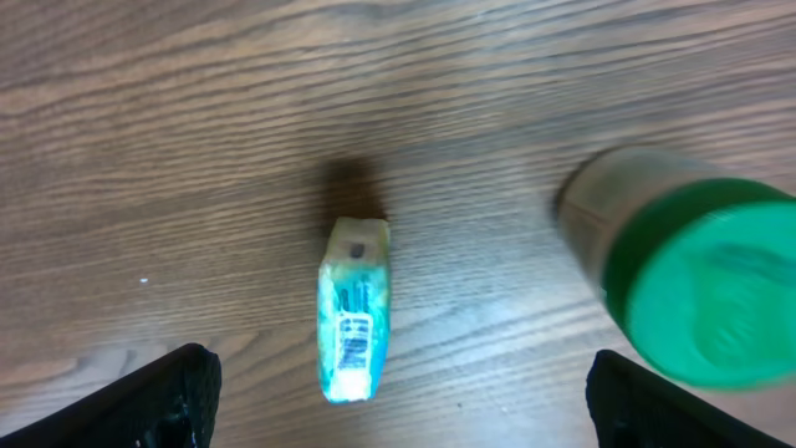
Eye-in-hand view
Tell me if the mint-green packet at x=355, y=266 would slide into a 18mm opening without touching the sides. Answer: no
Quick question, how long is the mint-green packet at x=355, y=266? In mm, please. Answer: approximately 86mm
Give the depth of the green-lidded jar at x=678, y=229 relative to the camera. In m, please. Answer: approximately 0.119m
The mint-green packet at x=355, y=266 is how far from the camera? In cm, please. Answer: approximately 16.5cm
